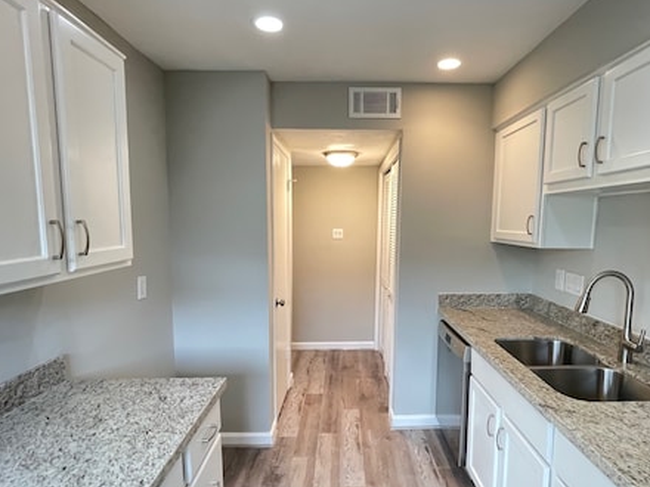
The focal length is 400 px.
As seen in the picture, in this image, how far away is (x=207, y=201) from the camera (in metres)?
2.72

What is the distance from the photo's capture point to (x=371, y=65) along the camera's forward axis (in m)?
2.48

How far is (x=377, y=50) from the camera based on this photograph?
7.42 ft

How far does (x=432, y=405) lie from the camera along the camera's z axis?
2907mm

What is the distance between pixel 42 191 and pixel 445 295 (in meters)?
2.39

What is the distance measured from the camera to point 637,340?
5.45 ft

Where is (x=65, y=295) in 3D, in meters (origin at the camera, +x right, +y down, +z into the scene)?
(-1.06, 0.22, 1.74)

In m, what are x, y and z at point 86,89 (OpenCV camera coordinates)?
(-0.77, -0.50, 1.40)

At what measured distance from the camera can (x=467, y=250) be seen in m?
2.80

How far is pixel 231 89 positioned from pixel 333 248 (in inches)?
96.4

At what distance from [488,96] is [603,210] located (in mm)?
1163

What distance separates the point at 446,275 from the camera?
9.22ft

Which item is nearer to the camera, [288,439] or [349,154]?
[288,439]

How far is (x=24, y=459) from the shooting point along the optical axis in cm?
112

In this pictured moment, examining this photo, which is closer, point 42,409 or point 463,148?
point 42,409

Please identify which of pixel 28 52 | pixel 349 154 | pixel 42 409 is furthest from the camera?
pixel 349 154

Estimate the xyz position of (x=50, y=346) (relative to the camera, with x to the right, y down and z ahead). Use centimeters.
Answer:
(-106, 41, 164)

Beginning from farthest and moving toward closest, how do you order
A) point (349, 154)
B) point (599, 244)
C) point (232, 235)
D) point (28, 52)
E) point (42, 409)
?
point (349, 154) > point (232, 235) > point (599, 244) > point (42, 409) > point (28, 52)

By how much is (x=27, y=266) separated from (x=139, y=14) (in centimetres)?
141

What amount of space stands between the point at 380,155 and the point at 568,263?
211 cm

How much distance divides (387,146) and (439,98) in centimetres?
73

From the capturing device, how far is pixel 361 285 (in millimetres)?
4797

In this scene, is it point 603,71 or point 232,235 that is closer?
point 603,71
